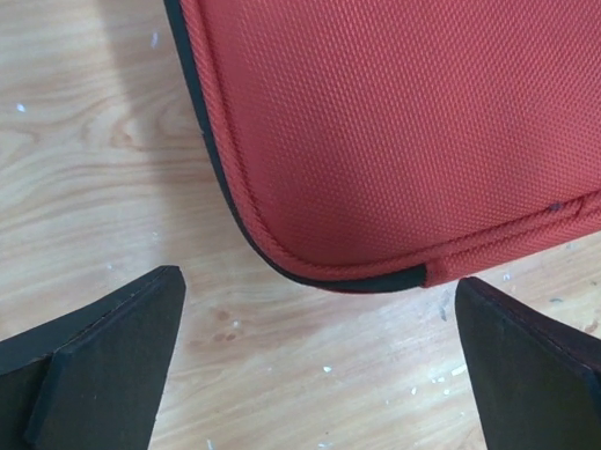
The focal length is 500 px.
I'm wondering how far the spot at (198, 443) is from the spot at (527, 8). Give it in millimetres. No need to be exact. 228 mm
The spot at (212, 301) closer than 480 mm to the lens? yes
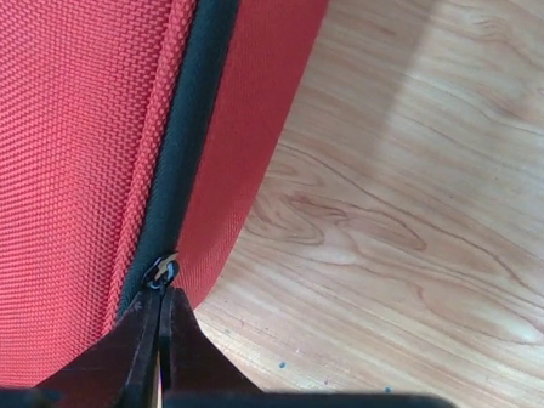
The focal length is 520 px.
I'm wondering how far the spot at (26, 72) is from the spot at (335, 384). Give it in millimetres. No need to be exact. 183 mm
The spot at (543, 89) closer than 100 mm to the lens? no
